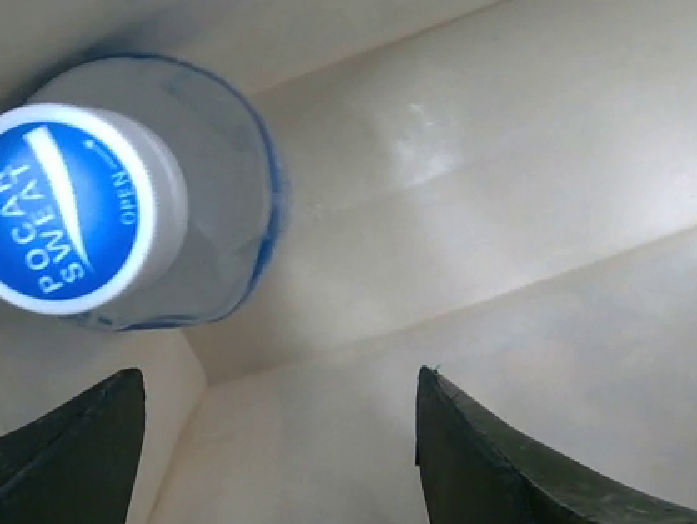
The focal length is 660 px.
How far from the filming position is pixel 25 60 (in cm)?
12.0

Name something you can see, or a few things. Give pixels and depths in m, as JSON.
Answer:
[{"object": "beverage", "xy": [112, 217], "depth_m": 0.086}]

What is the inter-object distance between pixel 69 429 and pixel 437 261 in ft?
0.715

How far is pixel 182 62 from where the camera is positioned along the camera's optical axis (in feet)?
0.431

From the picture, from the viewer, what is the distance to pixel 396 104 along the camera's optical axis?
0.292 m

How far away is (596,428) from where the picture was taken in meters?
0.210

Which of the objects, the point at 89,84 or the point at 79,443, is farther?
the point at 89,84

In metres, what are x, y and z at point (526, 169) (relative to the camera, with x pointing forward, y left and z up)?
(0.299, -0.078, 0.040)

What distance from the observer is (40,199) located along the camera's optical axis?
0.085 m

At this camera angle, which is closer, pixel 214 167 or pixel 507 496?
pixel 507 496

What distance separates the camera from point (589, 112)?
0.299 m

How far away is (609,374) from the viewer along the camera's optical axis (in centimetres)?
23.0

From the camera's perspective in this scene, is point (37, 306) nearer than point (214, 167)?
Yes

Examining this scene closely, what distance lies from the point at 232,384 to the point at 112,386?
16.9cm

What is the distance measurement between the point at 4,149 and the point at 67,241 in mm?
15

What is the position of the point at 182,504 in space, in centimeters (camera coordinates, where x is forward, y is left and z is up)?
(19.9, 5.2, -7.7)

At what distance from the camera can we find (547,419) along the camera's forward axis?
21.9 cm

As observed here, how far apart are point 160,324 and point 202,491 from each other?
9.9 cm
